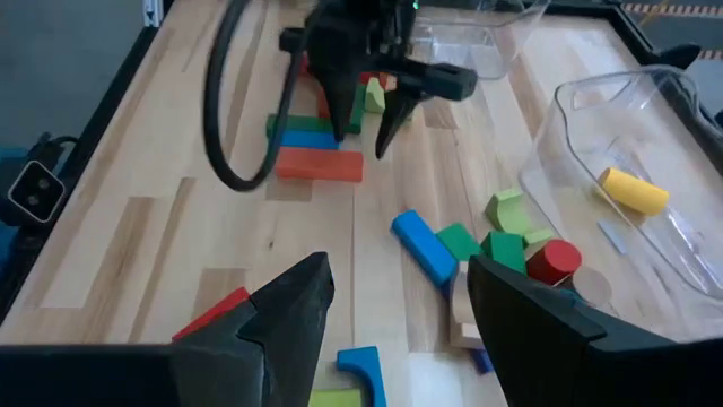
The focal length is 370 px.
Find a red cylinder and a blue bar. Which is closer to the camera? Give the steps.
Red cylinder: pixel (550, 262), depth ≈ 28.6 cm
Blue bar: pixel (424, 245), depth ≈ 33.7 cm
Depths: 28.6 < 33.7
Answer: red cylinder
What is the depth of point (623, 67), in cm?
56.2
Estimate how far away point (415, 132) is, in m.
0.44
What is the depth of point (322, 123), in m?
0.42
